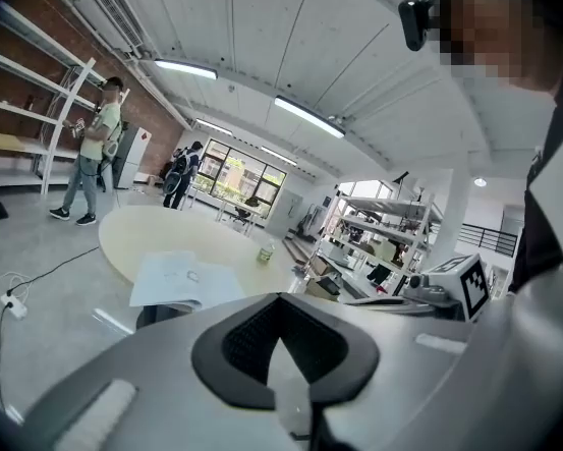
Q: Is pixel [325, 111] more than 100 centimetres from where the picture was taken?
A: Yes
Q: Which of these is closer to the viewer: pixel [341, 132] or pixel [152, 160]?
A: Pixel [341, 132]
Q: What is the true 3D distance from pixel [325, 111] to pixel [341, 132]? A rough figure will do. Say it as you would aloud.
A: Fifty-six centimetres
